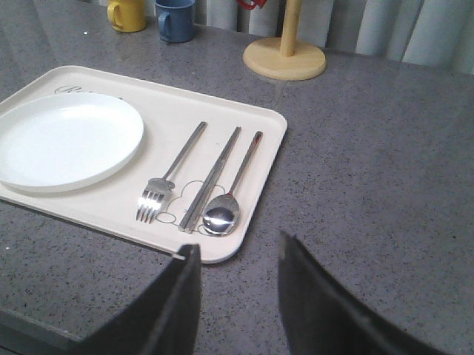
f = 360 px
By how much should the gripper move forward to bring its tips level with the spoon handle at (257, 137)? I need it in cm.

37.6

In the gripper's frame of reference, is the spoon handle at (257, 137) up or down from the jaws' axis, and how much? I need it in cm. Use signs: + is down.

6.1

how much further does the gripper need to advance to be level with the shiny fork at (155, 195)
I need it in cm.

26.5

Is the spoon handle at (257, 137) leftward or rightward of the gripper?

right

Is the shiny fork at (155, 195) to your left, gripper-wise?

yes

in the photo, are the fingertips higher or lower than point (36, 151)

lower

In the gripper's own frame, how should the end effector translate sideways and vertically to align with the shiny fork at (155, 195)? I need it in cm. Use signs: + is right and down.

[-9.1, 9.7]

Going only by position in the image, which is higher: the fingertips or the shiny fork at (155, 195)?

the shiny fork at (155, 195)

